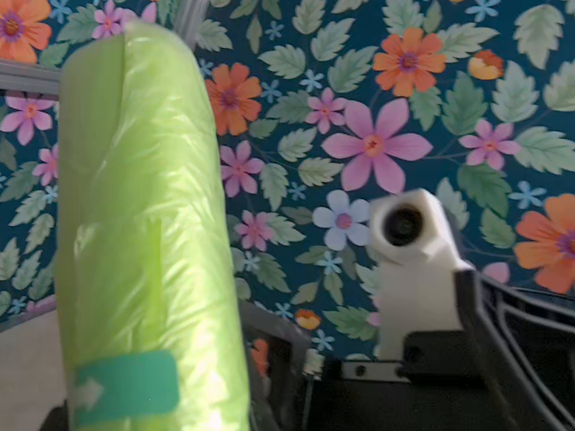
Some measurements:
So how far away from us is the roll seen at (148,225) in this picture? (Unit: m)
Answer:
0.081 meters
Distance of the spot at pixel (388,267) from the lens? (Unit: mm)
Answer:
256 millimeters
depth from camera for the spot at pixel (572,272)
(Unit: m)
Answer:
0.687 meters
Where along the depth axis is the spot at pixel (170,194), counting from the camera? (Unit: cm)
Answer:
8.5 centimeters
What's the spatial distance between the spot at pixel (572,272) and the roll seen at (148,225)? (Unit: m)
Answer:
0.712 meters
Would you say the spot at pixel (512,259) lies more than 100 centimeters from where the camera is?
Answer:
No
